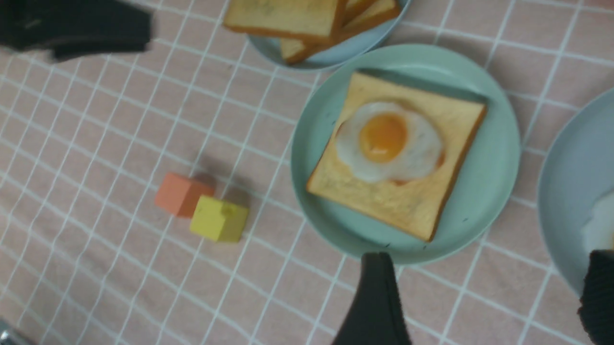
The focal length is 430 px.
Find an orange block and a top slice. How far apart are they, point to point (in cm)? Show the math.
Orange block: at (182, 189), depth ≈ 41.3 cm
Top slice: at (303, 19), depth ≈ 37.2 cm
Gap across the image ≈ 18.7 cm
Depth gap = 41.3 - 37.2 = 4.1 cm
Straight-line distance = √(gap across the image² + depth gap²) = √(18.7² + 4.1²) = 19.1 cm
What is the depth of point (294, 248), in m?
0.394
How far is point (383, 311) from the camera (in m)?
0.090
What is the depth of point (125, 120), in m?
0.514
